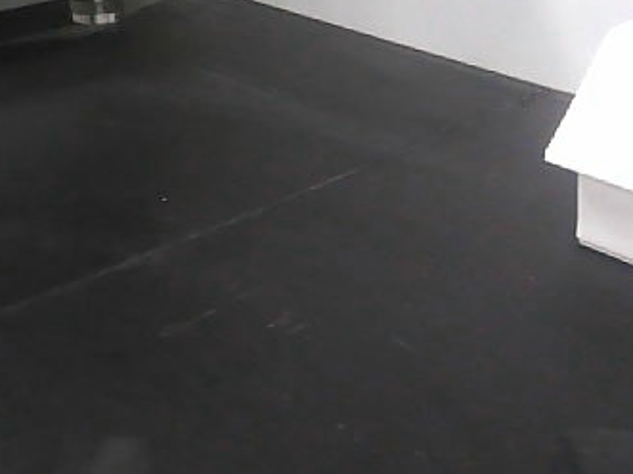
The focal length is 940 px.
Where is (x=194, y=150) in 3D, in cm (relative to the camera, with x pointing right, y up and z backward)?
(-8.2, 5.8, -63.7)

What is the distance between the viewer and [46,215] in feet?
1.812

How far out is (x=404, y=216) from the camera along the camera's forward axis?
545 mm

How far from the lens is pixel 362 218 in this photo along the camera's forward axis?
0.543 m

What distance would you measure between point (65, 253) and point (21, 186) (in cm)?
9.9

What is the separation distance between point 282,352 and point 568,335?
0.133 meters

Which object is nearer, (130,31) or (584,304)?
(584,304)

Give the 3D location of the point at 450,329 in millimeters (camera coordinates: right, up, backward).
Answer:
(63, -44, -440)

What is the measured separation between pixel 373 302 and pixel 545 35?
358mm

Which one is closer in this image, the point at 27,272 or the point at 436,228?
the point at 27,272

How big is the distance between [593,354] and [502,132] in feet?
0.888

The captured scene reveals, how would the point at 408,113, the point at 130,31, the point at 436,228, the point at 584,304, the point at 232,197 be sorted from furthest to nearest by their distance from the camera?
1. the point at 130,31
2. the point at 408,113
3. the point at 232,197
4. the point at 436,228
5. the point at 584,304

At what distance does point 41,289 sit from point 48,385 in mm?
83

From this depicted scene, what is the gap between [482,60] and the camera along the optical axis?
2.567ft

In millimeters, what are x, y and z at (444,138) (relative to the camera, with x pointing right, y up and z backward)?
(88, 68, -649)

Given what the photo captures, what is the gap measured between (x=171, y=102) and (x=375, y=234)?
0.853 ft

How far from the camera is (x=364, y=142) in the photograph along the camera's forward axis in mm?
647

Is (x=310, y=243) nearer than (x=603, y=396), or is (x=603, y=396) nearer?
(x=603, y=396)

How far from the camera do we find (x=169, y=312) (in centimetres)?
45.6

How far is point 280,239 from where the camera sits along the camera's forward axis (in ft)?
1.707

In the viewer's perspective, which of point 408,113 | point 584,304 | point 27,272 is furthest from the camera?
point 408,113

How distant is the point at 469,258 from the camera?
1.635ft

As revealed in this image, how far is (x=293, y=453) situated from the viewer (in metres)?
0.364
